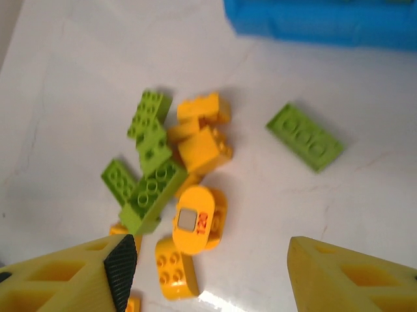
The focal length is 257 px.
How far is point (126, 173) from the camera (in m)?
0.31
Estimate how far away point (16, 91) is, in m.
0.49
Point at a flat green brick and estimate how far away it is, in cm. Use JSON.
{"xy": [304, 136], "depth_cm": 22.7}
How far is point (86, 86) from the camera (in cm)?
39.7
